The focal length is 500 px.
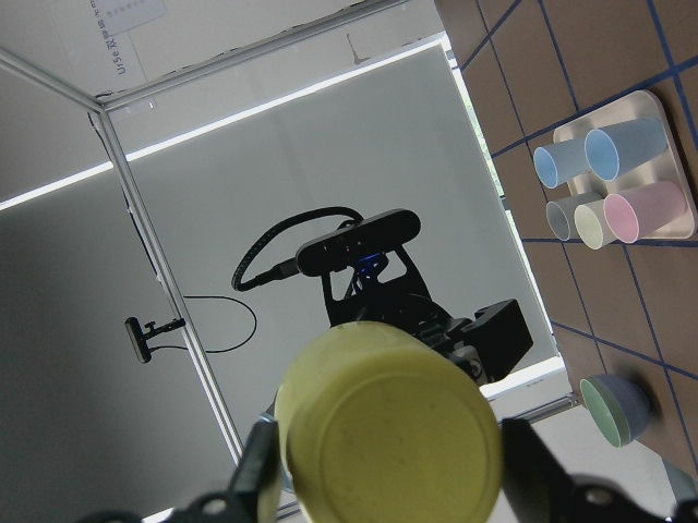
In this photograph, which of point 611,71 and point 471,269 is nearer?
point 611,71

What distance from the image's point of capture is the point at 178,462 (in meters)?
2.38

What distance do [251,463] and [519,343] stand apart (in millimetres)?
178

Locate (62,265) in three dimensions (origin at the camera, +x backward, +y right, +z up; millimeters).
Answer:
(-2318, -1348, -32)

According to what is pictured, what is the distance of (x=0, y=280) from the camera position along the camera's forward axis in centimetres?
231.3

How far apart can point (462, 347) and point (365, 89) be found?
2.22 metres

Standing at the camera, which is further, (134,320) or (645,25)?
(134,320)

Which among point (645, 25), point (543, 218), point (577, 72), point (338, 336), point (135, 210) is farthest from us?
point (135, 210)

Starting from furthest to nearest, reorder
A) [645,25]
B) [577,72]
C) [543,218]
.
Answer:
1. [543,218]
2. [577,72]
3. [645,25]

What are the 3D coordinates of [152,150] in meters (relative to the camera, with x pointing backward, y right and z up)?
(-2.320, -0.935, 0.495)

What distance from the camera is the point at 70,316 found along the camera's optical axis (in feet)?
7.66

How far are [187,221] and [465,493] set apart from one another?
237.3 cm

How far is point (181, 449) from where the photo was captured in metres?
2.38

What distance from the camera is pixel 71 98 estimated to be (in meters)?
1.17

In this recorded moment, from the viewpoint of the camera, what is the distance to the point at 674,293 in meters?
0.81

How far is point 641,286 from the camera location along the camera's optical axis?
0.89 metres

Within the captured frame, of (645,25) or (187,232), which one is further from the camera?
(187,232)

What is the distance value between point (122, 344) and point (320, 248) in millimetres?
2309

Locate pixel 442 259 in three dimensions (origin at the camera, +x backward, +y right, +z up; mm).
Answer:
(-2380, 410, -7)

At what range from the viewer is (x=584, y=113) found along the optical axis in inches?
33.93

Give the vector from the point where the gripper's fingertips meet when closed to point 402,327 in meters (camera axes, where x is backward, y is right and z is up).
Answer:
(-0.153, 0.019, 0.017)

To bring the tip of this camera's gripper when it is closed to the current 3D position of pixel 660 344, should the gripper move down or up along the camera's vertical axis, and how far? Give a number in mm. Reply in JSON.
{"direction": "down", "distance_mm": 96}

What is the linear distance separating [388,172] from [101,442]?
1.86 m

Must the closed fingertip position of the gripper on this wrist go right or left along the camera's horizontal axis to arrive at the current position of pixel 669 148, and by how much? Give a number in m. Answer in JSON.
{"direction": "right", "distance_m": 0.420}

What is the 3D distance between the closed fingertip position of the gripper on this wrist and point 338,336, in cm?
3.9

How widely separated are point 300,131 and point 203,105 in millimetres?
458

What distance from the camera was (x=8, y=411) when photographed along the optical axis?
2357 mm
